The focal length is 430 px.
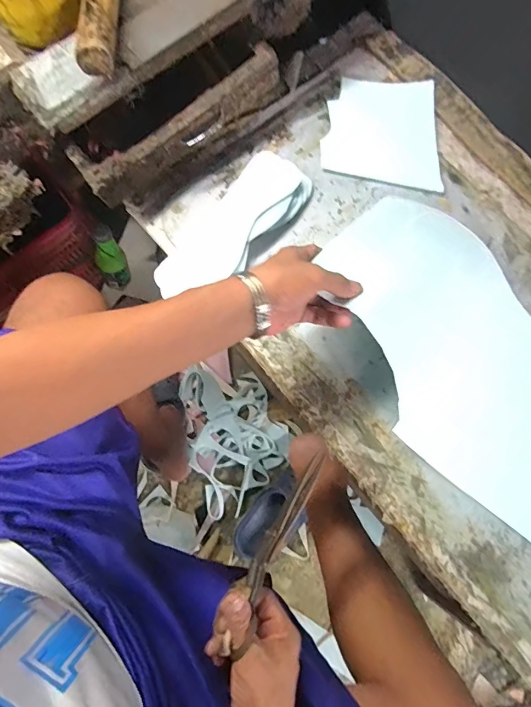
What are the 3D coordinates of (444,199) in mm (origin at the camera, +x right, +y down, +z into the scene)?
(261, -226, 623)

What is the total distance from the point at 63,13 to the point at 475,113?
1.903ft

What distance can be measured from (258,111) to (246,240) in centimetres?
23.9

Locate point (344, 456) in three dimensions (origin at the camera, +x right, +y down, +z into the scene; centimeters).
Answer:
(10.0, 13.1, 53.9)

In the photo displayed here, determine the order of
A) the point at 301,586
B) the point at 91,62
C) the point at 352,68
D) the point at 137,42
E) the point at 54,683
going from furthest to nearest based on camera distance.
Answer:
the point at 301,586 > the point at 352,68 > the point at 137,42 > the point at 91,62 > the point at 54,683

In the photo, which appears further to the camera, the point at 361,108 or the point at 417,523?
the point at 361,108

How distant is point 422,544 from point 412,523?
25mm

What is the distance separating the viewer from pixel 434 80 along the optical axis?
0.66m

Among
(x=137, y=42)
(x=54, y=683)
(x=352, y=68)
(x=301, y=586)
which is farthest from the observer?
(x=301, y=586)

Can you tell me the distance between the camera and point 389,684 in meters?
0.48

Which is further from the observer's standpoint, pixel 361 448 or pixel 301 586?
pixel 301 586

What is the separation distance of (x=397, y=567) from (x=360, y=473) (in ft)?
1.78

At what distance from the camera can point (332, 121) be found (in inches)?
25.36

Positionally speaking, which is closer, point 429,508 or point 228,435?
point 429,508

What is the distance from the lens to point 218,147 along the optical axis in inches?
25.19

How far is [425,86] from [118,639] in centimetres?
83.5

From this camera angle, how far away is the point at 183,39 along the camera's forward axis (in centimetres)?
49.2

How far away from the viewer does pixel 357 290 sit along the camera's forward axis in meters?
0.46

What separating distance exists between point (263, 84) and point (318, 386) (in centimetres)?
41.7

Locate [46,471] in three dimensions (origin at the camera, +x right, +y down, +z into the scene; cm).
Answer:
(-24.6, 13.3, 47.7)

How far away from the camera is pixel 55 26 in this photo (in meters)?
0.47

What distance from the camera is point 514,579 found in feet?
1.66

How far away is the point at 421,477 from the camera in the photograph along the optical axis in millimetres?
534
